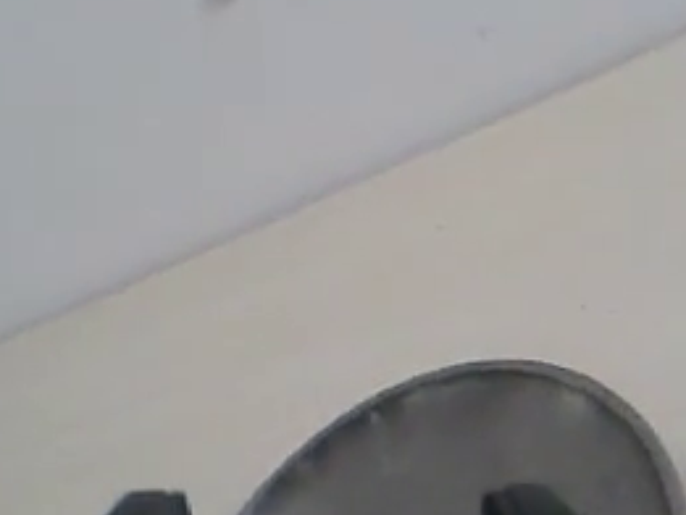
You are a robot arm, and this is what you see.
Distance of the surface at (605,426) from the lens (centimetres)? Around 41.7 cm.
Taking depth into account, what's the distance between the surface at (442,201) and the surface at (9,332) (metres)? Approximately 0.307 m.
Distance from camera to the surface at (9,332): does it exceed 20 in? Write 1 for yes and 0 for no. 1
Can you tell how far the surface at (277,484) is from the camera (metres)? Around 0.499 m.
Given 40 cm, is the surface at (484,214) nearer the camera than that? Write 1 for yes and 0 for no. 0
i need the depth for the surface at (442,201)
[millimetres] Estimated at 588 mm.
